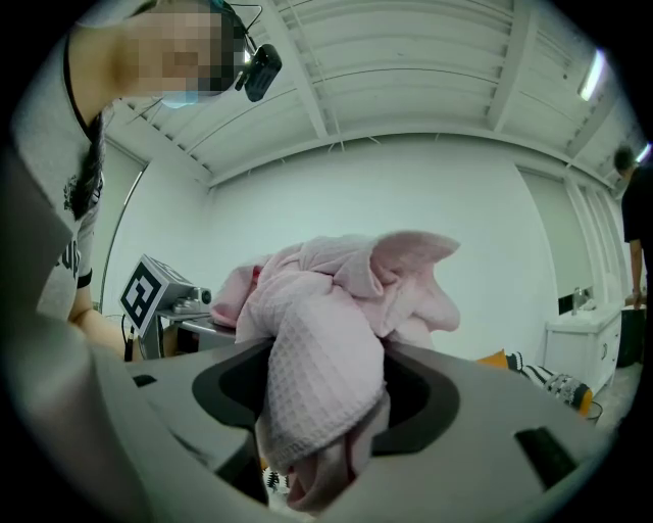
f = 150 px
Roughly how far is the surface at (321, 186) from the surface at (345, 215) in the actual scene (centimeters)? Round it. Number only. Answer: 43
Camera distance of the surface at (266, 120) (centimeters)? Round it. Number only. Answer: 128
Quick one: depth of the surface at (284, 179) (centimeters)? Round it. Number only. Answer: 165
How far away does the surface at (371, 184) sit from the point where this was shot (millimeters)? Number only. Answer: 1310
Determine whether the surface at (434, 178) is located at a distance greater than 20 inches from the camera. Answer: yes
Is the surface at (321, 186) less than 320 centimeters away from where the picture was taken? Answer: yes
